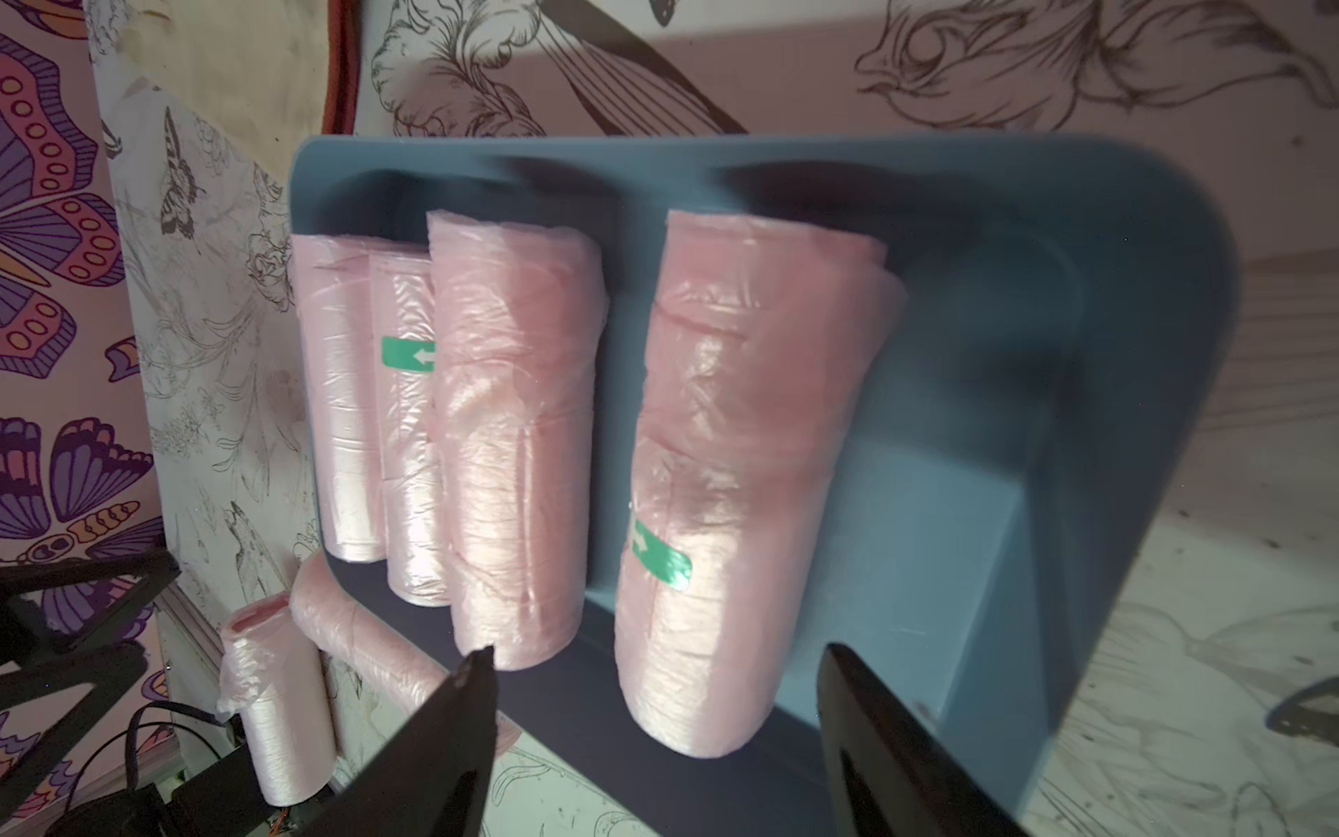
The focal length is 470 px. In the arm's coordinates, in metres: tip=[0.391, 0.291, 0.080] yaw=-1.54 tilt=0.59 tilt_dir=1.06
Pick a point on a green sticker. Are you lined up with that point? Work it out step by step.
Green sticker: at (667, 562)
Going straight down, the gripper lands at: (709, 619)
Gap right in the picture: about -0.011 m
Gap up in the picture: about 0.012 m
Picture right, in the arm's axes = (cos(yaw), sin(yaw)) = (cos(-1.54), sin(-1.54)) = (0.031, -1.000)
Picture up, in the arm's axes = (-sin(yaw), cos(yaw)) = (1.000, 0.031)
Move = gap right * picture right + gap up * picture up = -0.011 * (0.031, -1.000) + 0.012 * (1.000, 0.031) = (0.012, 0.011) m
Target = tip + move = (0.391, 0.291) + (0.012, 0.011) = (0.403, 0.302) m
Length of the move = sqrt(0.012^2 + 0.011^2) = 0.016 m
Lined up (within 0.02 m)? 0.016 < 0.02, so yes
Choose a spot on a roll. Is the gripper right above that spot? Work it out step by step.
Roll: at (523, 303)
Going straight down, the gripper lands at: (709, 619)
Gap right in the picture: about -0.057 m
Gap up in the picture: about 0.071 m
Picture right, in the arm's axes = (cos(yaw), sin(yaw)) = (cos(-1.54), sin(-1.54)) = (0.031, -1.000)
Picture up, in the arm's axes = (-sin(yaw), cos(yaw)) = (1.000, 0.031)
Move = gap right * picture right + gap up * picture up = -0.057 * (0.031, -1.000) + 0.071 * (1.000, 0.031) = (0.069, 0.059) m
Target = tip + move = (0.391, 0.291) + (0.069, 0.059) = (0.460, 0.350) m
Length of the move = sqrt(0.069^2 + 0.059^2) = 0.091 m
Lined up (within 0.02 m)? 0.091 >= 0.02, so no
